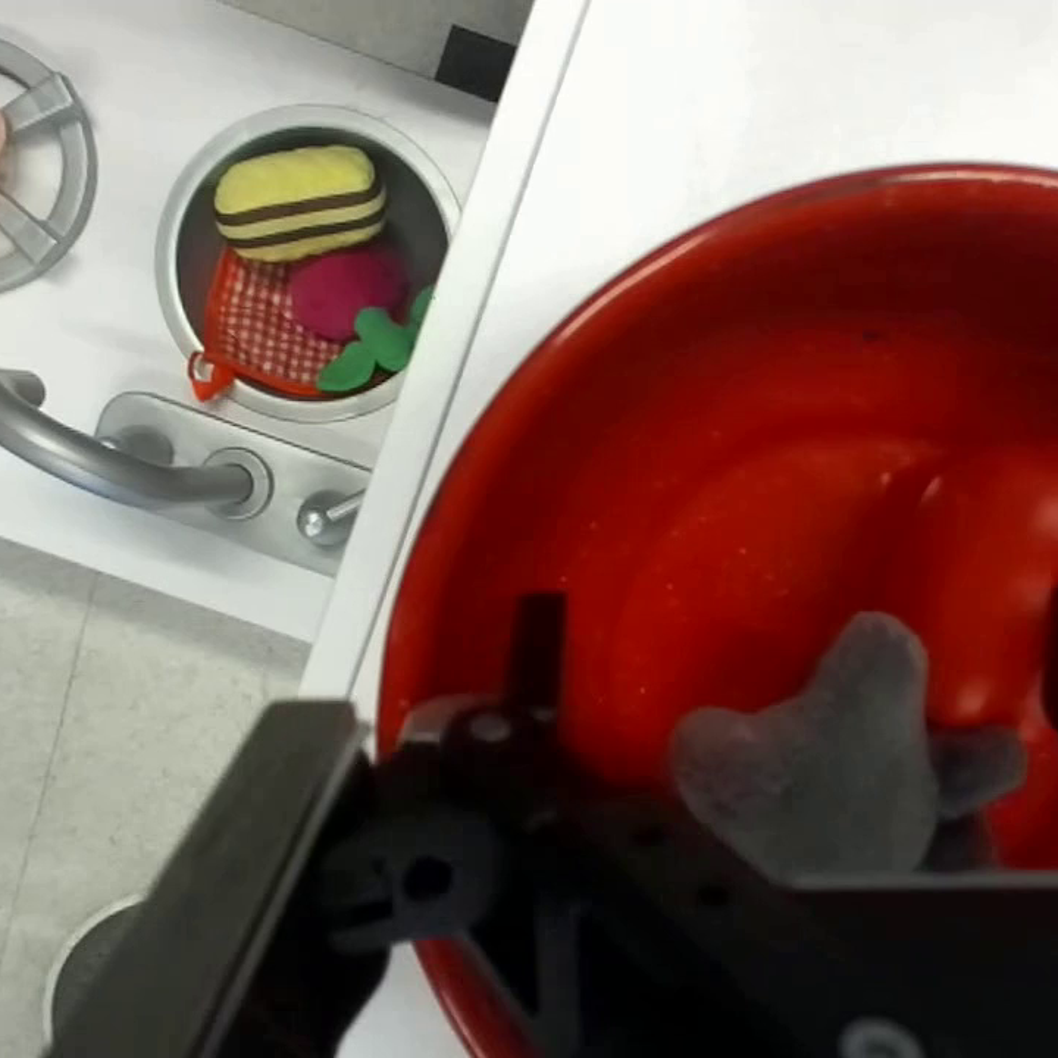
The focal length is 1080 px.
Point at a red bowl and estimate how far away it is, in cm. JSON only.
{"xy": [957, 384], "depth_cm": 18.3}
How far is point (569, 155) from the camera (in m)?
0.20
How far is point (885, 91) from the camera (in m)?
0.20
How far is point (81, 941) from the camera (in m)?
1.06
